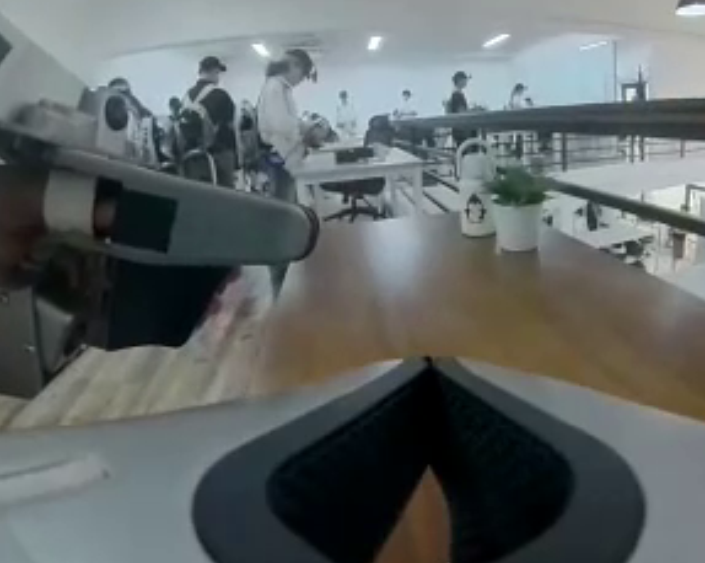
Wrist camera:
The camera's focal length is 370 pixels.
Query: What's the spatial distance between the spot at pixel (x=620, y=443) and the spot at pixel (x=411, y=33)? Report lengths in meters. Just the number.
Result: 4.48
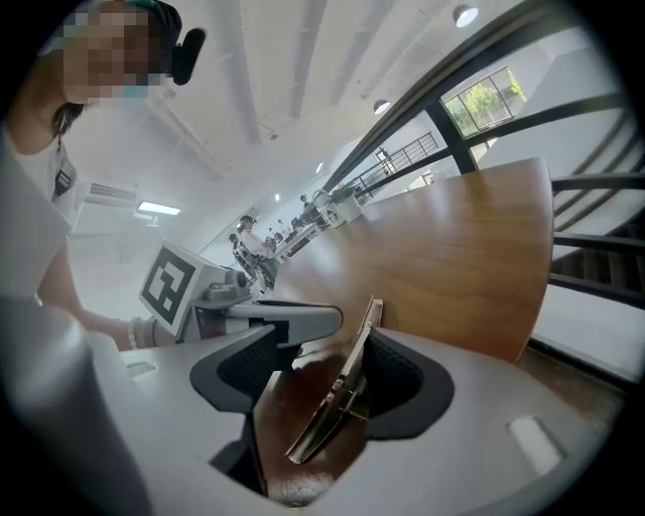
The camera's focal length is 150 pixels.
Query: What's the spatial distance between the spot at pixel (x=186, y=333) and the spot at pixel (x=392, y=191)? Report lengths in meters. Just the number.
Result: 5.23
